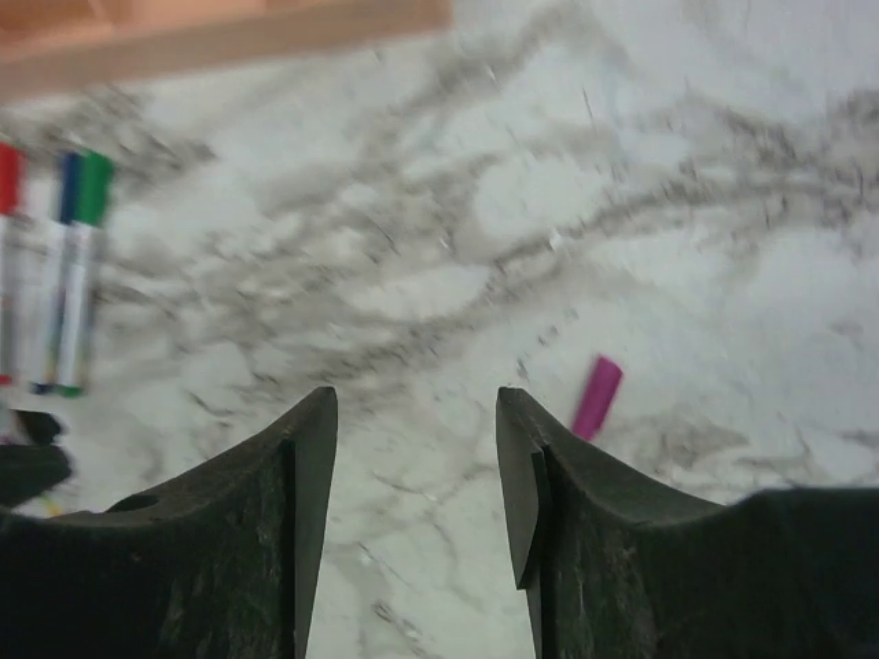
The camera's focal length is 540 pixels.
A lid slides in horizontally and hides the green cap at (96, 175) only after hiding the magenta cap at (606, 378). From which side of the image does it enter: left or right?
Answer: right
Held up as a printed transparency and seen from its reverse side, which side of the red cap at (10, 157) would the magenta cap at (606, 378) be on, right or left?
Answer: left
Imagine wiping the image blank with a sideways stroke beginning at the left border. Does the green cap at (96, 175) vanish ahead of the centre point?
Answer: yes
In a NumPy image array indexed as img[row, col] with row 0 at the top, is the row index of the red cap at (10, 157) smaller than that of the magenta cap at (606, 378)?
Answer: yes
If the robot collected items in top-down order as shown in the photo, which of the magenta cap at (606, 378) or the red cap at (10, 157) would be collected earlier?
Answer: the red cap
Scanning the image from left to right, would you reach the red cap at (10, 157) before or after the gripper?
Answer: before
